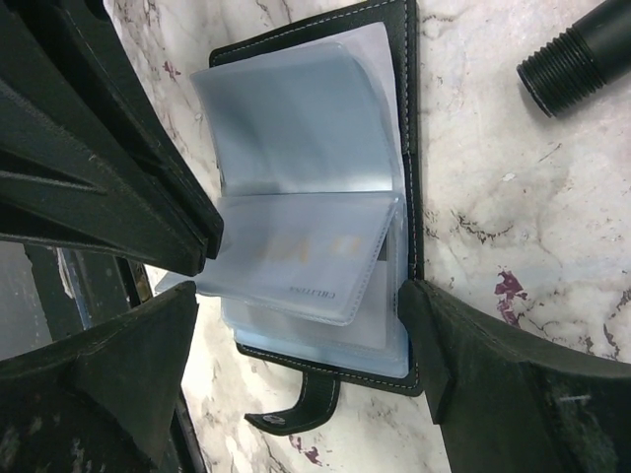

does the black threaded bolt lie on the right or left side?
right
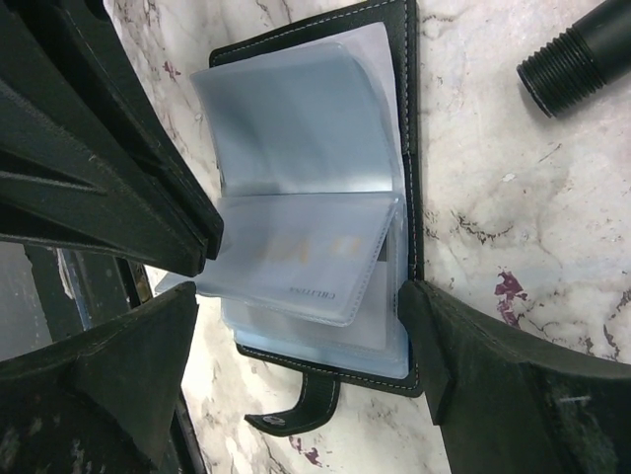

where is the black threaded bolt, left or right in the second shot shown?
right
